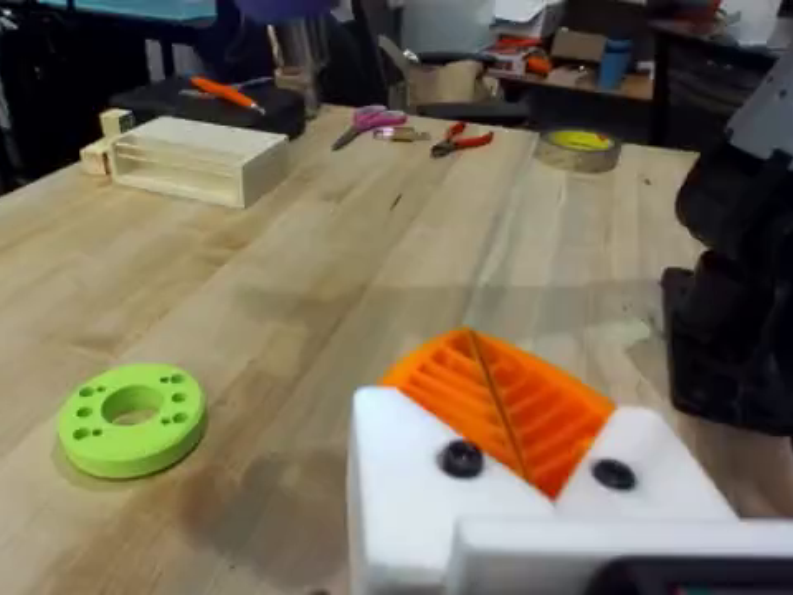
For the wooden box and the white holder, which is farther from the camera? -> wooden box
How long is it, the wooden box? I need it in centimeters. Just the number. -> 21.0
Camera-to-green disc range? I need it in centimeters. Just the number. -> 39.1
Distance from the wooden box at [190, 157] to the white holder at [413, 498]? I need it in centimeters. Just the number. -> 63.6
